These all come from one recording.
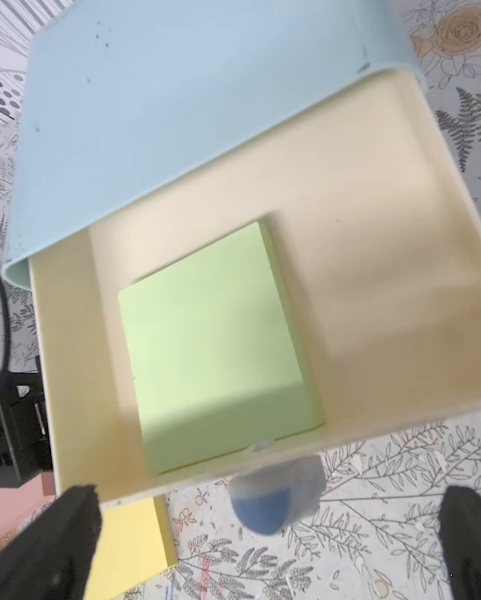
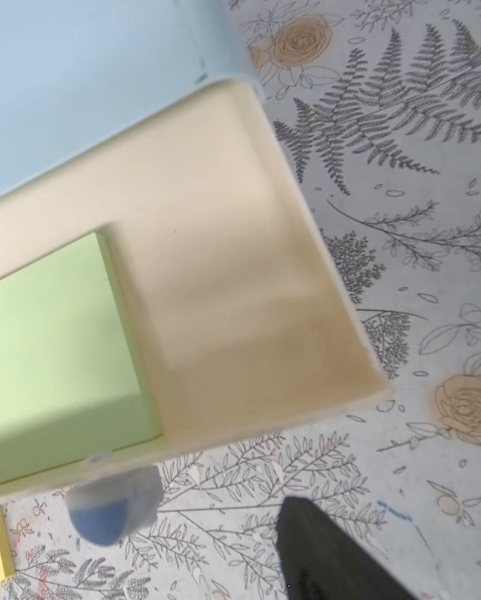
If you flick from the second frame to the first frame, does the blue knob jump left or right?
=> Right
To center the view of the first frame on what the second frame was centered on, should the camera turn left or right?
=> Right
